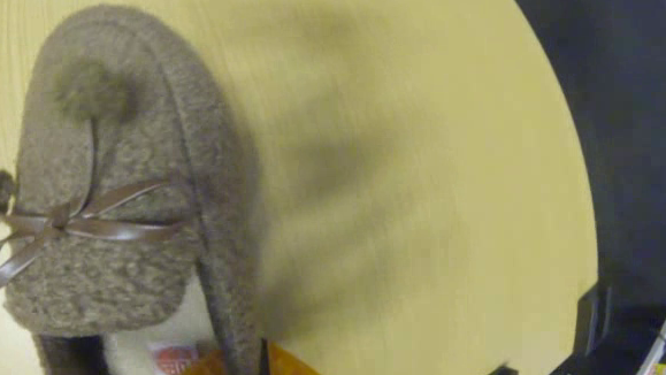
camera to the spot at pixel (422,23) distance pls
about 25.1 centimeters
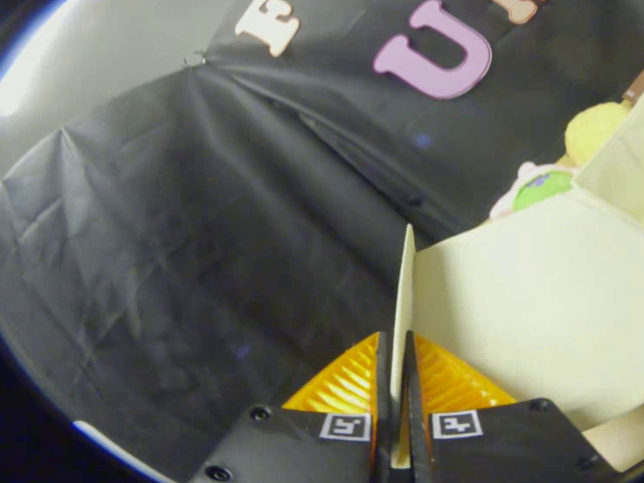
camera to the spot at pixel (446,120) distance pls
about 70.2 centimeters
